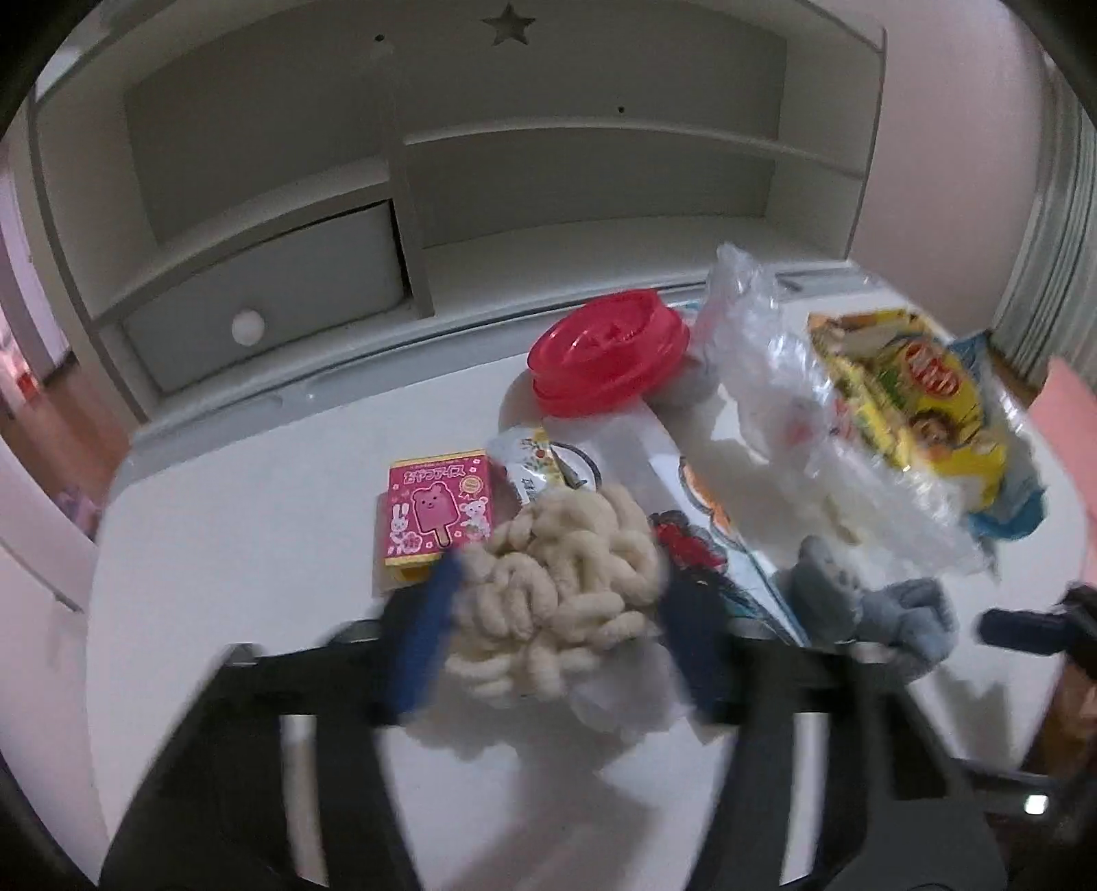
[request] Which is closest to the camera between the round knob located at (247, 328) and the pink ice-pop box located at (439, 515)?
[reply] The pink ice-pop box is nearer.
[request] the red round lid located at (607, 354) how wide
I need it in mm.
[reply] About 77 mm, judging by the image.
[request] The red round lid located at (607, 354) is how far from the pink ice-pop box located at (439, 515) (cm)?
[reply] It comes to 9.4 cm.
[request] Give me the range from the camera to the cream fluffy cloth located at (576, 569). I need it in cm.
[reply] 10.2 cm.
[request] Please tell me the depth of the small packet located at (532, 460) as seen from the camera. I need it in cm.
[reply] That's 17.0 cm.
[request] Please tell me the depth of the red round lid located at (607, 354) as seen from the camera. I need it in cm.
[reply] Approximately 17.4 cm.
